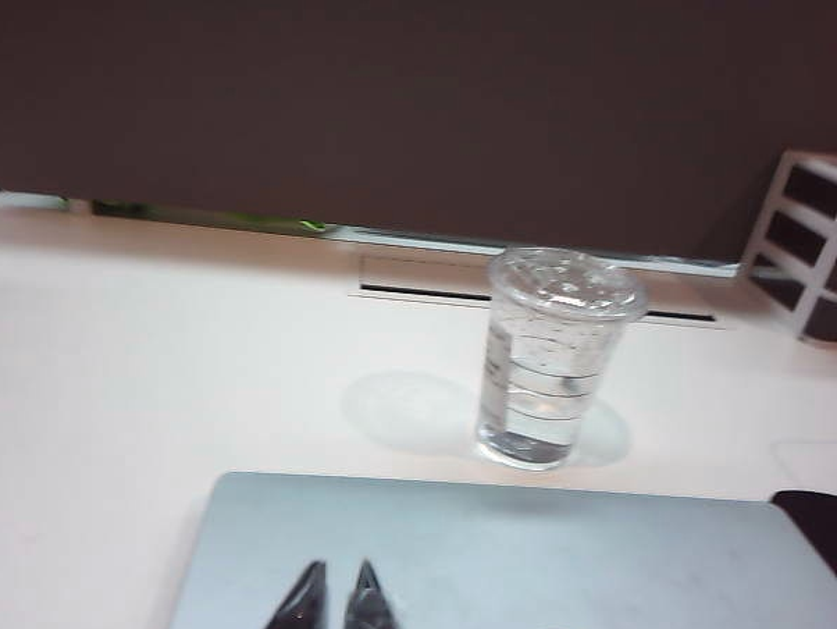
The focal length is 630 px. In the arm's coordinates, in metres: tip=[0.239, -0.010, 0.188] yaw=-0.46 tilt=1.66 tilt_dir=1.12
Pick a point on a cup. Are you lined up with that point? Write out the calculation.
Cup: at (563, 305)
Where the gripper would land, going straight down: below the image
Error right in the image: about 0.095 m
Error up in the image: about 0.239 m
Image right, in the arm's axes = (cos(yaw), sin(yaw)) = (cos(-0.46), sin(-0.46)) = (0.896, -0.444)
Image up, in the arm's axes = (-sin(yaw), cos(yaw)) = (0.444, 0.896)
Move = error right * image right + error up * image up = 0.095 * (0.896, -0.444) + 0.239 * (0.444, 0.896) = (0.191, 0.172) m
New position = tip + move = (0.239, -0.010) + (0.191, 0.172) = (0.430, 0.162) m
Distance to move = sqrt(0.191^2 + 0.172^2) = 0.257 m
Lined up (within 0.02 m)? 0.257 >= 0.02, so no
